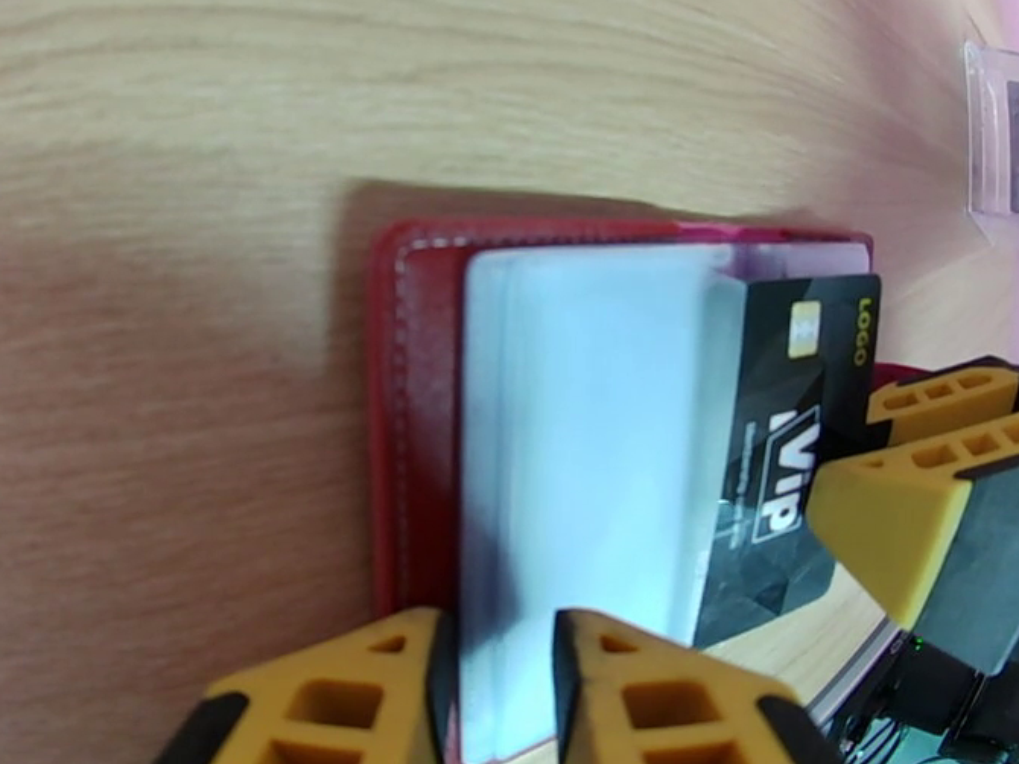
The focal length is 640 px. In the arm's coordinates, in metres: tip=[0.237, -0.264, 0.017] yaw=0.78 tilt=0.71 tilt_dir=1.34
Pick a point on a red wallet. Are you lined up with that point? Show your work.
Red wallet: at (419, 257)
Where the gripper would land if lowered straight down: (495, 624)
Offset right in the picture ≈ -0.012 m
Offset up in the picture ≈ 0.057 m
Picture right, in the arm's axes = (cos(yaw), sin(yaw)) = (cos(0.78), sin(0.78)) = (0.711, 0.703)
Picture up, in the arm's axes = (-sin(yaw), cos(yaw)) = (-0.703, 0.711)
Move = offset right · picture right + offset up · picture up = -0.012 · (0.711, 0.703) + 0.057 · (-0.703, 0.711) = (-0.049, 0.032) m
Target = tip + move = (0.237, -0.264) + (-0.049, 0.032) = (0.188, -0.232) m
Distance to move = √((-0.049)² + 0.032²) = 0.059 m
Lined up (within 0.02 m)? 0.059 ≥ 0.02, so no
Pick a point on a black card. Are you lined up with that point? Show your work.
Black card: at (808, 327)
Where the gripper would land if lowered straight down: (495, 624)
Offset right in the picture ≈ 0.069 m
Offset up in the picture ≈ 0.043 m
Picture right, in the arm's axes = (cos(yaw), sin(yaw)) = (cos(0.78), sin(0.78)) = (0.711, 0.703)
Picture up, in the arm's axes = (-sin(yaw), cos(yaw)) = (-0.703, 0.711)
Move = offset right · picture right + offset up · picture up = 0.069 · (0.711, 0.703) + 0.043 · (-0.703, 0.711) = (0.019, 0.079) m
Target = tip + move = (0.237, -0.264) + (0.019, 0.079) = (0.256, -0.185) m
Distance to move = √(0.019² + 0.079²) = 0.081 m
Lined up (within 0.02 m)? 0.081 ≥ 0.02, so no
